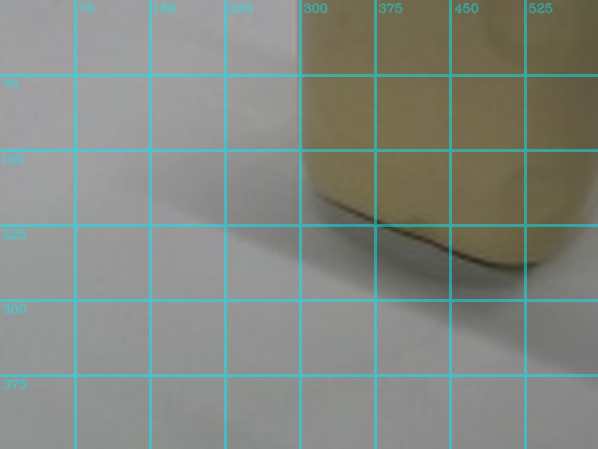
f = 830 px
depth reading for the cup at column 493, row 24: 18.1 centimeters
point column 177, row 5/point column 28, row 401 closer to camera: Point column 28, row 401
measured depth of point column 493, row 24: 18.1 centimeters
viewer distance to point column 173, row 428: 19.8 centimeters
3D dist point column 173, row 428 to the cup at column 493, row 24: 11.7 centimeters
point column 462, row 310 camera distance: 22.6 centimeters
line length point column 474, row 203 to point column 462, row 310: 3.0 centimeters
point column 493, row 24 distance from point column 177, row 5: 19.1 centimeters
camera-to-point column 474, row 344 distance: 21.8 centimeters
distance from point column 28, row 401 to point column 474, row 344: 11.4 centimeters
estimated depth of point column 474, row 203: 21.4 centimeters
